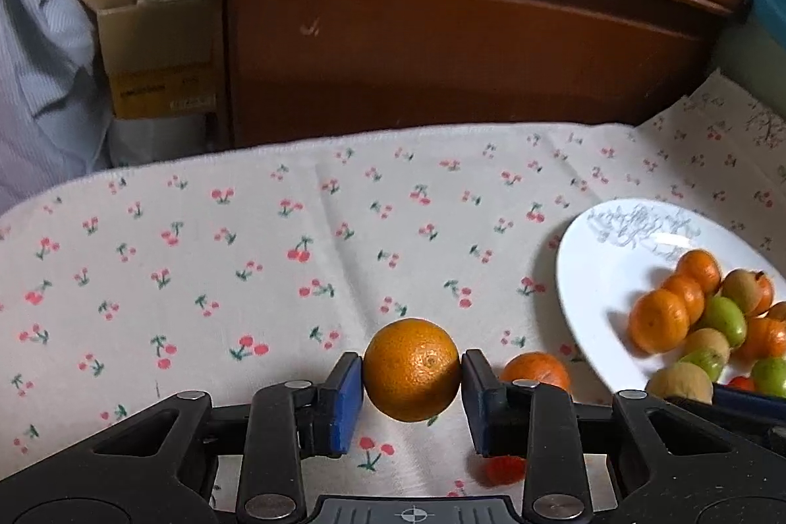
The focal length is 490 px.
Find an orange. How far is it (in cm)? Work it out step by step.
Pixel: (412, 373)
Edges: (411, 318), (411, 422)
Size in pixels = 422 - 318 = 104 px
Actual size ~ 3.2 cm
Distance = focal length * actual size / size in pixels = 490 * 3.2 / 104 = 15.1 cm
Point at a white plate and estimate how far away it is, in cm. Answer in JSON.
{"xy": [620, 248], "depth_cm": 29.9}
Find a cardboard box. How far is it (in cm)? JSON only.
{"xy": [156, 49], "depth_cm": 42.2}
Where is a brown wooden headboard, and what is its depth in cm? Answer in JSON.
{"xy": [365, 16], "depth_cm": 33.6}
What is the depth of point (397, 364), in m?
0.140
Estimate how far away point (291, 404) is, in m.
0.094
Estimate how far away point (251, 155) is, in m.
0.316
